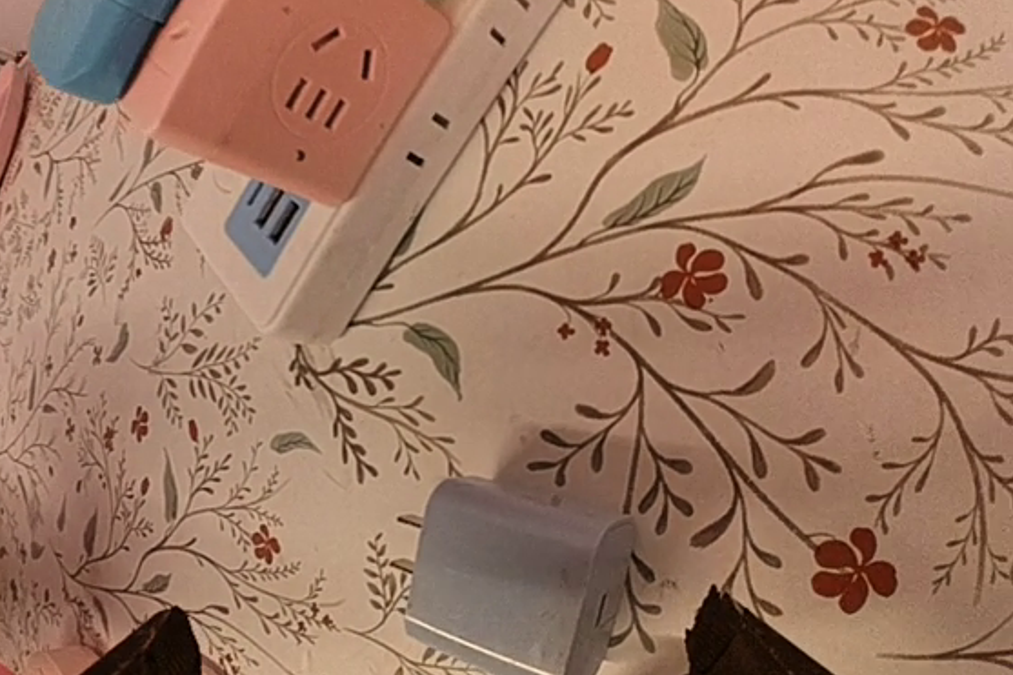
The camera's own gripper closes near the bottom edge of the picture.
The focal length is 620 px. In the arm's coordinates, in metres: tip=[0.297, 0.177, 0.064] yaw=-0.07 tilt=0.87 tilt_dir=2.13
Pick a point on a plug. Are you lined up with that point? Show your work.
Plug: pixel (517, 586)
Going straight down, the gripper lands at: (526, 612)
Gap right in the picture ≈ -0.002 m
Gap up in the picture ≈ 0.005 m
Picture right, in the arm's axes = (cos(yaw), sin(yaw)) = (cos(-0.07), sin(-0.07)) = (0.998, -0.070)
Picture up, in the arm's axes = (-sin(yaw), cos(yaw)) = (0.070, 0.998)
Move = gap right · picture right + gap up · picture up = -0.002 · (0.998, -0.070) + 0.005 · (0.070, 0.998) = (-0.002, 0.005) m
Target = tip + move = (0.297, 0.177) + (-0.002, 0.005) = (0.295, 0.182) m
Distance to move = √((-0.002)² + 0.005²) = 0.005 m
Lined up (within 0.02 m)? 0.005 < 0.02, so yes
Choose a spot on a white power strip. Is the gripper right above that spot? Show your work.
White power strip: pixel (302, 297)
Going straight down, the gripper lands at: (526, 612)
Gap right in the picture ≈ -0.066 m
Gap up in the picture ≈ 0.078 m
Picture right, in the arm's axes = (cos(yaw), sin(yaw)) = (cos(-0.07), sin(-0.07)) = (0.998, -0.070)
Picture up, in the arm's axes = (-sin(yaw), cos(yaw)) = (0.070, 0.998)
Move = gap right · picture right + gap up · picture up = -0.066 · (0.998, -0.070) + 0.078 · (0.070, 0.998) = (-0.060, 0.082) m
Target = tip + move = (0.297, 0.177) + (-0.060, 0.082) = (0.237, 0.259) m
Distance to move = √((-0.060)² + 0.082²) = 0.102 m
Lined up (within 0.02 m)? 0.102 ≥ 0.02, so no
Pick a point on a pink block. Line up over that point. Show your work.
Pink block: pixel (291, 59)
Going straight down, the gripper lands at: (526, 612)
Gap right in the picture ≈ -0.027 m
Gap up in the picture ≈ 0.116 m
Picture right, in the arm's axes = (cos(yaw), sin(yaw)) = (cos(-0.07), sin(-0.07)) = (0.998, -0.070)
Picture up, in the arm's axes = (-sin(yaw), cos(yaw)) = (0.070, 0.998)
Move = gap right · picture right + gap up · picture up = -0.027 · (0.998, -0.070) + 0.116 · (0.070, 0.998) = (-0.019, 0.118) m
Target = tip + move = (0.297, 0.177) + (-0.019, 0.118) = (0.278, 0.295) m
Distance to move = √((-0.019)² + 0.118²) = 0.120 m
Already lined up (within 0.02 m)? 0.120 ≥ 0.02, so no
